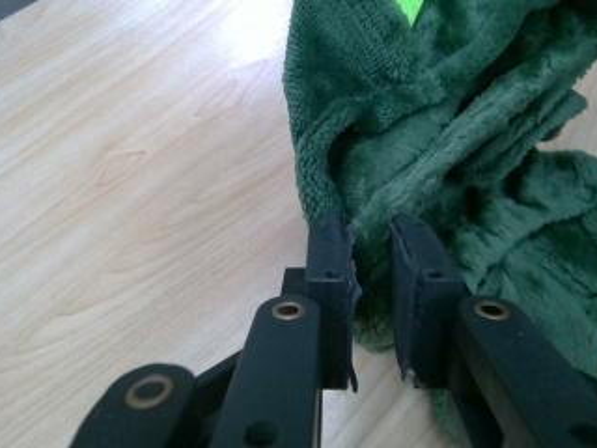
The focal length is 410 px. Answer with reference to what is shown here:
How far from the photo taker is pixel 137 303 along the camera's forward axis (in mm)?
201

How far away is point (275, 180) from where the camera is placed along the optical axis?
0.739 feet

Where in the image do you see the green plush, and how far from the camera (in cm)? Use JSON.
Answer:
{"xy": [450, 148], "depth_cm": 10.8}

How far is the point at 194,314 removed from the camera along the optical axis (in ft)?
0.639

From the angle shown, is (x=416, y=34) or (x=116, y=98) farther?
(x=116, y=98)

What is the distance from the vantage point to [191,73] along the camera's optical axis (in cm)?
27.0

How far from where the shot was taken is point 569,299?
15.5 cm

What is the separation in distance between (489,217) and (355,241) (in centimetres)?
9.6

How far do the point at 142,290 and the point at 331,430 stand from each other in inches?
4.35

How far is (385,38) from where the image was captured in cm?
10.7

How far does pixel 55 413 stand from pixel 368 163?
0.570 feet

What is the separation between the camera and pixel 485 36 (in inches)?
4.37

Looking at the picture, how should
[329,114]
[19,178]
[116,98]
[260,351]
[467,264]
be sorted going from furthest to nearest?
[116,98] > [19,178] > [467,264] > [329,114] > [260,351]

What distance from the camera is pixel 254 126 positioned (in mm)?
244

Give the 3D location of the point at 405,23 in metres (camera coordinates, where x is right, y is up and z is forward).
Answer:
(0.030, 0.056, 0.111)

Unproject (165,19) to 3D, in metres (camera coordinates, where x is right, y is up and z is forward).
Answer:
(-0.096, 0.149, 0.300)

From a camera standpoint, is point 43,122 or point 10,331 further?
point 43,122
